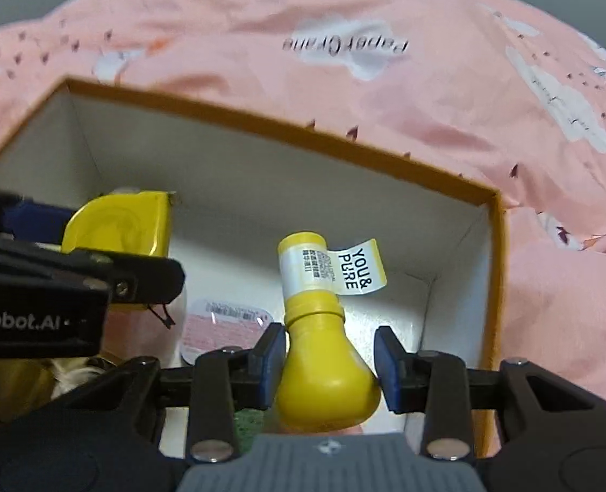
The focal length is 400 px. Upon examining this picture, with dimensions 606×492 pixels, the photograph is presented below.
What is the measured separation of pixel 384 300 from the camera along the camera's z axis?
0.28 metres

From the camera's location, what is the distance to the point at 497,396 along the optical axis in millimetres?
80

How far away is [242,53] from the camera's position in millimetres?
459

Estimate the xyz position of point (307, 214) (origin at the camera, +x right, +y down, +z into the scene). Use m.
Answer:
(0.003, -0.021, 0.272)

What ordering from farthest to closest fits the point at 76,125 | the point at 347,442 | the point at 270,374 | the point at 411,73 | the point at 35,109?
the point at 411,73
the point at 76,125
the point at 35,109
the point at 270,374
the point at 347,442

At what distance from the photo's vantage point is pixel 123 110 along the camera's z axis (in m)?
0.24

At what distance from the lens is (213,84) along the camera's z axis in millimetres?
376

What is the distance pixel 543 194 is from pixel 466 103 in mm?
133

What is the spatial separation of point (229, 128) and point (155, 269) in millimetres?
115

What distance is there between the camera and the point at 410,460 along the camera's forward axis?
53 millimetres

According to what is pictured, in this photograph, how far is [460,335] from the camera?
0.665 ft

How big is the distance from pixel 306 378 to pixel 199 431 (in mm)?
61

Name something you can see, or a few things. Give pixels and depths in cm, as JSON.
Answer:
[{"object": "pink label", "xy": [225, 328], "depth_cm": 25.4}, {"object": "yellow bottle", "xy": [325, 361], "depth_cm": 12.5}, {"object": "box", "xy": [284, 127], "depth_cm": 21.5}, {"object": "tape measure", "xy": [123, 232], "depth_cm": 16.1}]

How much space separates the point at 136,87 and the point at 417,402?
0.23 m

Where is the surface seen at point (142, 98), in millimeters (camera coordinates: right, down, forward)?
(-100, -90, 224)

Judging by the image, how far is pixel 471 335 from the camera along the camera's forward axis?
0.612 feet

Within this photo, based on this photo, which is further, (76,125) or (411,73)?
(411,73)

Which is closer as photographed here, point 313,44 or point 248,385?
point 248,385
